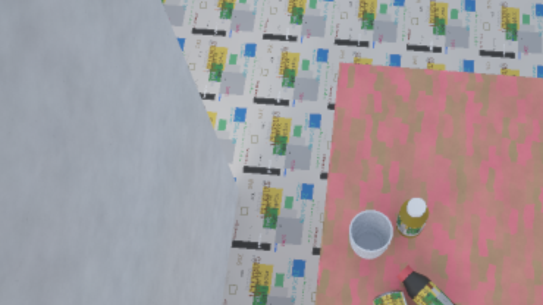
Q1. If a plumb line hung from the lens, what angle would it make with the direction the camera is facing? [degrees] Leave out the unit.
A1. 24

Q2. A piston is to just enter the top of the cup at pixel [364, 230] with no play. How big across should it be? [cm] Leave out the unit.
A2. 6.6

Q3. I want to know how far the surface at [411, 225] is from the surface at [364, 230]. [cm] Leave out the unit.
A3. 9.6

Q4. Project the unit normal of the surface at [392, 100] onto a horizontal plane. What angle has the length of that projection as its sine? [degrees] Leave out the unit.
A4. 0

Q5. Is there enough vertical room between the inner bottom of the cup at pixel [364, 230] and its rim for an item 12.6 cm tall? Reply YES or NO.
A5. NO

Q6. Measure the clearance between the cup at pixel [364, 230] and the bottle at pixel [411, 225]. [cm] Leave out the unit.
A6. 2.5

